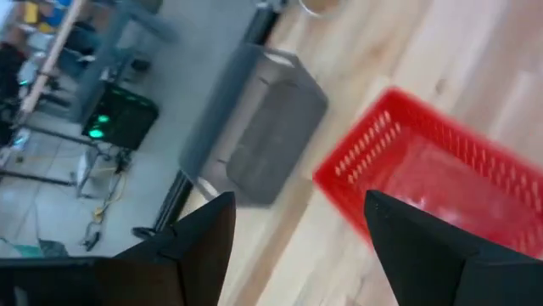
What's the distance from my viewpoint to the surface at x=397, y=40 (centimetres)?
approximately 32.5 cm
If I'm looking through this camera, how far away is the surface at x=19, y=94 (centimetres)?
approximately 209.6 cm
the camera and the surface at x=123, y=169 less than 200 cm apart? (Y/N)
N
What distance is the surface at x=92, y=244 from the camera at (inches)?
approximately 111.6 in
